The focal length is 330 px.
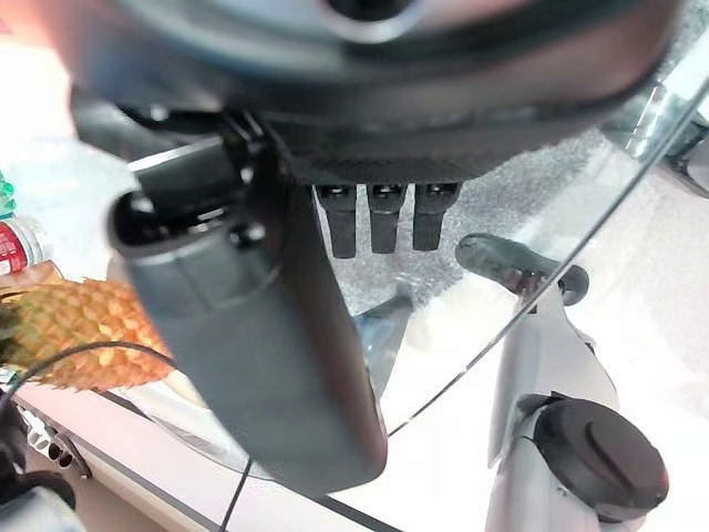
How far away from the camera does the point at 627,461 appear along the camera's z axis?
0.209m

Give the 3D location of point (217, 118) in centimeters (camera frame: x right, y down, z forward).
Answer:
(-1.9, -2.3, 4.9)

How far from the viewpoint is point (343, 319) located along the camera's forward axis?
0.069 meters

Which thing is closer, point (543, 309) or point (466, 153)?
point (466, 153)

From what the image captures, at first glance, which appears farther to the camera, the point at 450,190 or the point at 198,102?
the point at 450,190

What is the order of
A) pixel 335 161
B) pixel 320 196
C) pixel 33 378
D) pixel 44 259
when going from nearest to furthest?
1. pixel 335 161
2. pixel 320 196
3. pixel 33 378
4. pixel 44 259

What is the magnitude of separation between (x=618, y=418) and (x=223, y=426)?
296 millimetres

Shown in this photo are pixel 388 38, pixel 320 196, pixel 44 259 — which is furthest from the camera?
pixel 44 259

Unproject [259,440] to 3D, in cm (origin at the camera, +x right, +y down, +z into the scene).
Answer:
(-1.7, 3.2, 6.4)

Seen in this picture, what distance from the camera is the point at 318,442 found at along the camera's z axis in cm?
6.6

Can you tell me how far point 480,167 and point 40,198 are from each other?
18.62 inches

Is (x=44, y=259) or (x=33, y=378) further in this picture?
(x=44, y=259)

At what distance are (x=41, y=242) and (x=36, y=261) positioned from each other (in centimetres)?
2.2

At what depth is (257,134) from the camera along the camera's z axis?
0.052 metres

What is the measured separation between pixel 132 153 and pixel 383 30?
39 mm

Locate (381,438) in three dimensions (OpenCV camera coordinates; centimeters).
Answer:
(0.8, 4.2, 8.6)

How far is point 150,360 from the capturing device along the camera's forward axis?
24.7cm

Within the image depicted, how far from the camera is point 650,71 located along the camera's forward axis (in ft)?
0.148

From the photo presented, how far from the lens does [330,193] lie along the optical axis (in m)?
0.133

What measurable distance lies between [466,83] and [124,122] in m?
0.047

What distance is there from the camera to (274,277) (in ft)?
0.152

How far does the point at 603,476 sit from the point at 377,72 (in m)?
0.265

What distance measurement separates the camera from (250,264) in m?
0.044
